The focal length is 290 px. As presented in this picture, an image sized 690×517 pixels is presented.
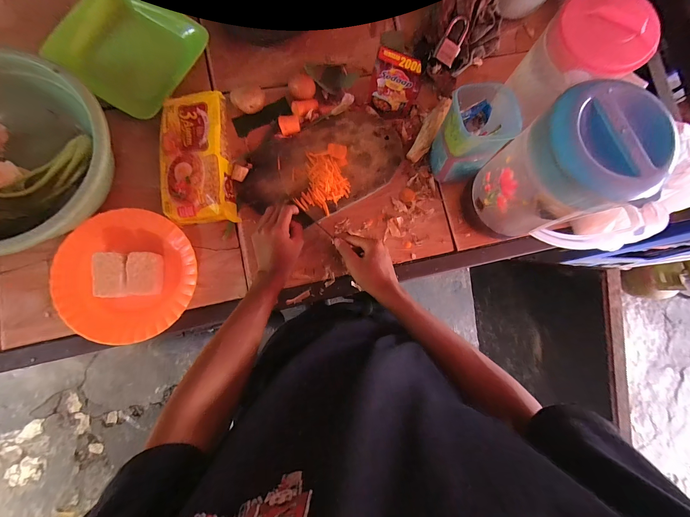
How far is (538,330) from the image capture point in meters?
0.872

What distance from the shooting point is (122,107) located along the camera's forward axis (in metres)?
0.517

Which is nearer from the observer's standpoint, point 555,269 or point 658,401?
point 555,269

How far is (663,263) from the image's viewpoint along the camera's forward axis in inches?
52.06

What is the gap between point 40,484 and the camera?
1.221m

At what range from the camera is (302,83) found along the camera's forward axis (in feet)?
1.827

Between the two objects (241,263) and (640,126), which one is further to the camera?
(241,263)

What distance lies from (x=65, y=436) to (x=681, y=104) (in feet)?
7.156

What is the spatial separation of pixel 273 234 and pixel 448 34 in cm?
54.5

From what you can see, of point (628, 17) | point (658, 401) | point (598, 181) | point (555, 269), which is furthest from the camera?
point (658, 401)

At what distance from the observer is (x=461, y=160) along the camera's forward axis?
0.509 meters

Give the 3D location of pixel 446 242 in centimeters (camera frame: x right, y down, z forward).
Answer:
(19.9, -3.2, 57.0)

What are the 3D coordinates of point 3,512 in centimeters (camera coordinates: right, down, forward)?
(-140.7, 104.7, 119.6)

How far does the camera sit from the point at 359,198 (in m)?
0.554

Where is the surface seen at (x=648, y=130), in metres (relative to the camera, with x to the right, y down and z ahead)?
(0.343, -0.145, 0.327)

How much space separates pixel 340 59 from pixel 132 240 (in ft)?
1.753

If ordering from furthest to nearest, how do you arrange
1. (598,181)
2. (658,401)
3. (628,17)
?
1. (658,401)
2. (628,17)
3. (598,181)

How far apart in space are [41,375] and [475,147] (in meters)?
1.811

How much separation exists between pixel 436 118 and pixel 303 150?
26.2 centimetres

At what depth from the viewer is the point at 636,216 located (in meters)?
0.336

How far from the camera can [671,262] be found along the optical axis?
1.321 m

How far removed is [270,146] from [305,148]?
0.067m
